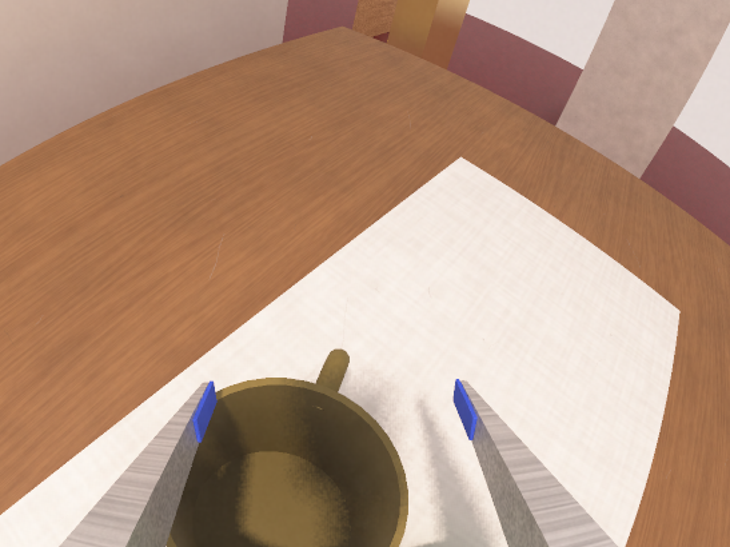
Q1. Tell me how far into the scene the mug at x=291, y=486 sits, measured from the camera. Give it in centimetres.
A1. Along the camera's viewing axis, the mug at x=291, y=486 is 20.8 centimetres out.

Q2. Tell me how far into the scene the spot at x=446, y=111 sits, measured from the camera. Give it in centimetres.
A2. Along the camera's viewing axis, the spot at x=446, y=111 is 52.4 centimetres out.

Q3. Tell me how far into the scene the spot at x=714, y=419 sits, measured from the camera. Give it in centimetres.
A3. Along the camera's viewing axis, the spot at x=714, y=419 is 29.9 centimetres out.

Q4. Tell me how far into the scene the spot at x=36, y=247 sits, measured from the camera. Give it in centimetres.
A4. Along the camera's viewing axis, the spot at x=36, y=247 is 26.3 centimetres out.

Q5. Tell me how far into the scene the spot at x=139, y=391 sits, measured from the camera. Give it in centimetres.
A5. Along the camera's viewing axis, the spot at x=139, y=391 is 22.4 centimetres out.

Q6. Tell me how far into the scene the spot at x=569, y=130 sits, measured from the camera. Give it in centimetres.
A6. Along the camera's viewing axis, the spot at x=569, y=130 is 194.2 centimetres out.

